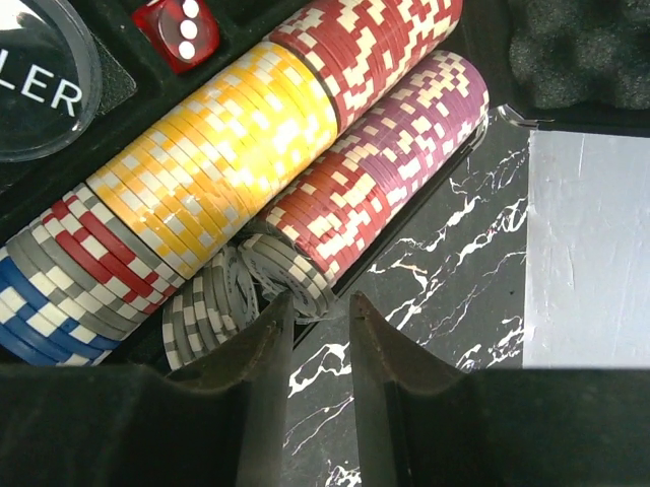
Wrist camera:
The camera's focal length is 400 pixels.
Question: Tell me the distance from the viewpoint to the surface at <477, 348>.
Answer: 13.6 inches.

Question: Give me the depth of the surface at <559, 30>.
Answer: 6.1 inches.

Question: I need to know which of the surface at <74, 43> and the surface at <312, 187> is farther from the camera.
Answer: The surface at <312, 187>.

